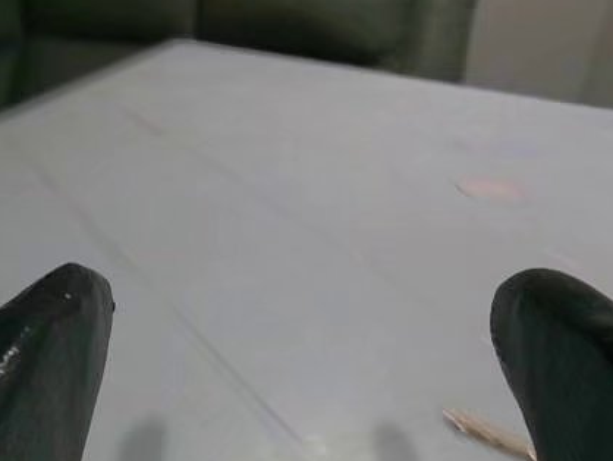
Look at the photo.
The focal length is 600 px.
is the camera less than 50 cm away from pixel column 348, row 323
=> yes
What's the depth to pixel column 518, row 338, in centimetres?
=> 9.7
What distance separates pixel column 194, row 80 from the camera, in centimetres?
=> 71.9
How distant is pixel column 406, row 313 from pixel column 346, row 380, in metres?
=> 0.062
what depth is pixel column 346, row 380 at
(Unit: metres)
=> 0.233
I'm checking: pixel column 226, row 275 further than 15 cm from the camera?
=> yes
